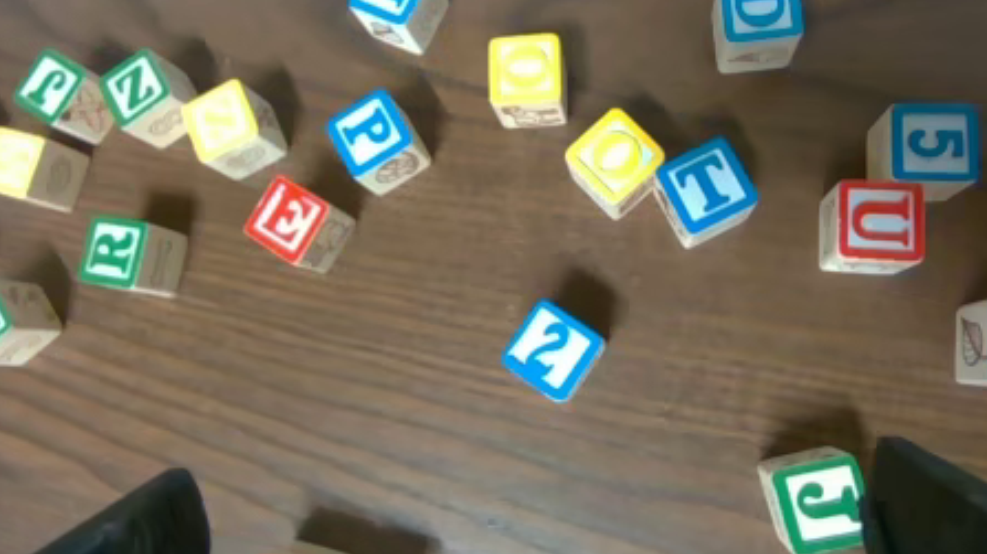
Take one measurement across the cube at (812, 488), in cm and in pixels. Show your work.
Physical size ≈ 3.4 cm
Opposite edges: (805, 451), (826, 552)
Size in the image = √((826 − 805)² + (552 − 451)²) = 103 px
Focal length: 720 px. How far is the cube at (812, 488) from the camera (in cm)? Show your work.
Depth = focal length × physical size / size in the image = 720 × 3.4 / 103 = 23.8 cm
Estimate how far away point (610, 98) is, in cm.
31.9
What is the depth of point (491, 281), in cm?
31.4
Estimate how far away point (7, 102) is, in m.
0.377
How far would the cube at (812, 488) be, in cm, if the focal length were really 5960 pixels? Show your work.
Depth = focal length × physical size / size in the image = 5960 × 3.4 / 103 = 196.7 cm
